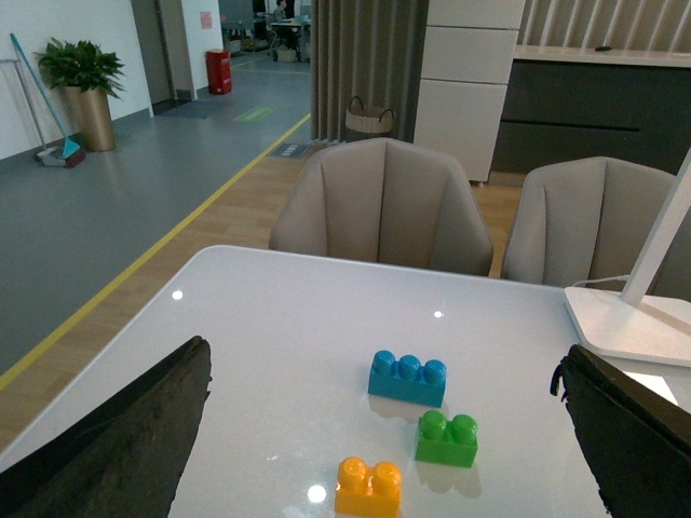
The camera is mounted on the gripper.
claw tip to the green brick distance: 0.40 meters
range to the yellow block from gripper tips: 0.35 meters
